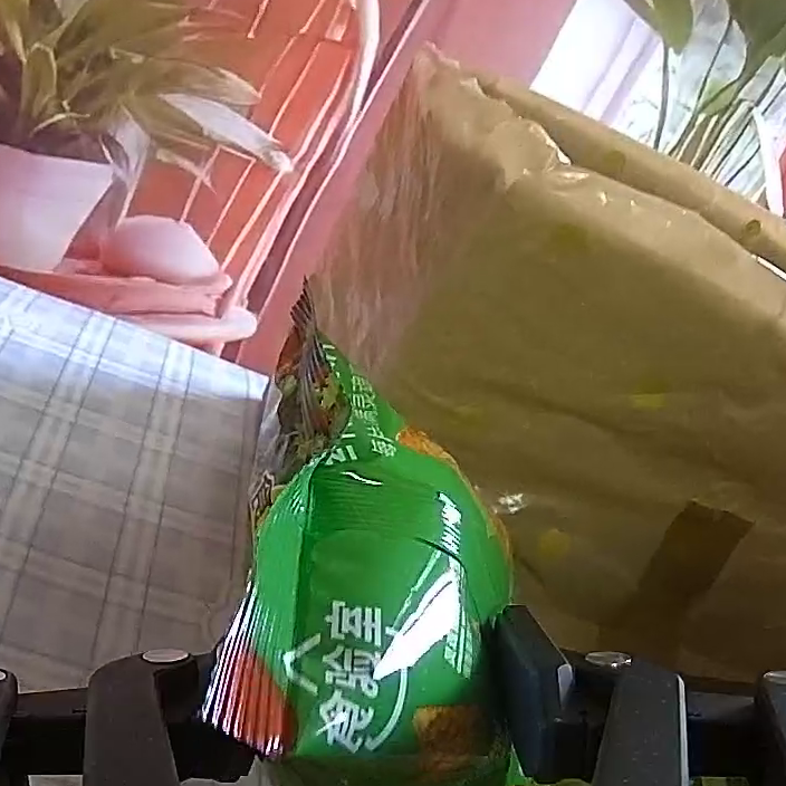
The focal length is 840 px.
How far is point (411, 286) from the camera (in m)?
0.236
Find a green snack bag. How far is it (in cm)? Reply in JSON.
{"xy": [352, 673], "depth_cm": 11.1}
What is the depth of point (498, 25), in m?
0.528
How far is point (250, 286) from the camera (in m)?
0.613
